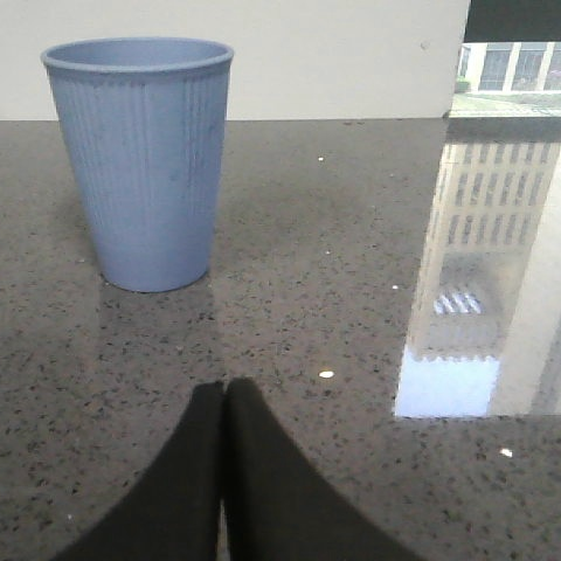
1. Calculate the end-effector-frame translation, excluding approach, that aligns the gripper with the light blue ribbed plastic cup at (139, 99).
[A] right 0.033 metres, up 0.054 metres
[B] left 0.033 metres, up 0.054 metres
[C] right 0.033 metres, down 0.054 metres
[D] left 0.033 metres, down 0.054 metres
B
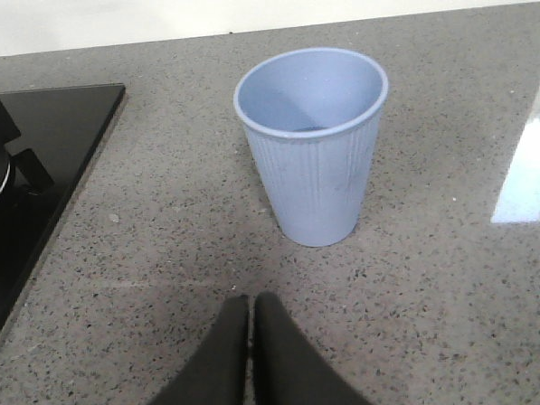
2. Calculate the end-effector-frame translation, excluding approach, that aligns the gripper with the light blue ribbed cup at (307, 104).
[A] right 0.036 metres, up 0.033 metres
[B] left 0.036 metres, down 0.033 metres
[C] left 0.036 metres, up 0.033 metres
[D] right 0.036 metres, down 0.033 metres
A
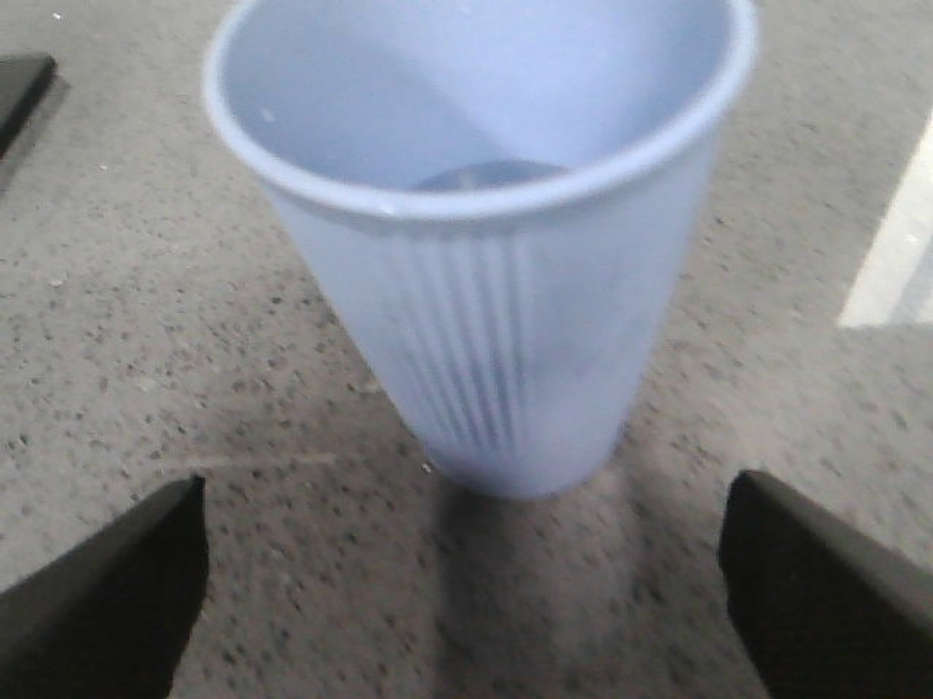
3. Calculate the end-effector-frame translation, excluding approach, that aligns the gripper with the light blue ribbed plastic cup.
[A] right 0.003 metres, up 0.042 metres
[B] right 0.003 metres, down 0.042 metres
A
